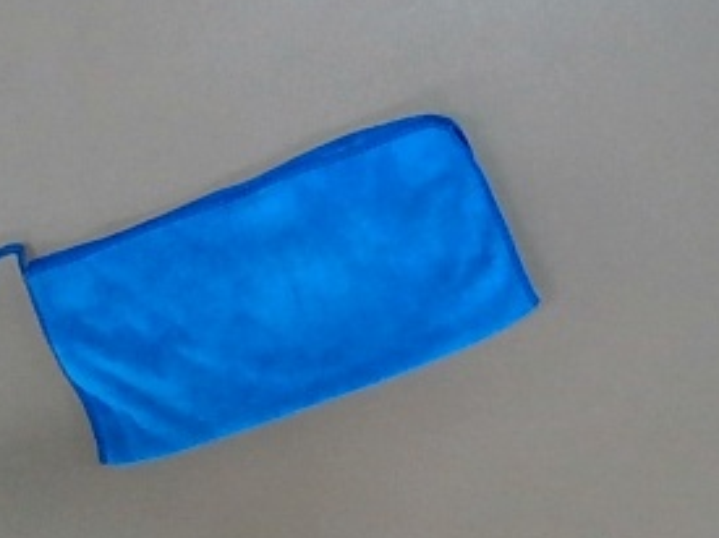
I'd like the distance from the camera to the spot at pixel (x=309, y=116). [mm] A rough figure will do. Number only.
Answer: 616
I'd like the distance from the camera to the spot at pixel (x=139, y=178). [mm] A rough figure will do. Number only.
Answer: 628
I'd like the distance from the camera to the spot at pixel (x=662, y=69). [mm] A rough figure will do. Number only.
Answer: 603
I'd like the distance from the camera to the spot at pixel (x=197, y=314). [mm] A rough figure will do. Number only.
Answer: 644
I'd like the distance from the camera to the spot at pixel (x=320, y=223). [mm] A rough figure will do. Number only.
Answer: 626
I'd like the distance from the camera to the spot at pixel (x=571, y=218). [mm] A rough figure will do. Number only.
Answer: 625
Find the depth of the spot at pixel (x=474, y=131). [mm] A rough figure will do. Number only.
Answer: 615
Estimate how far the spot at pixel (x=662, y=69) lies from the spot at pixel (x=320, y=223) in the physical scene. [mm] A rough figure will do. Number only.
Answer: 228
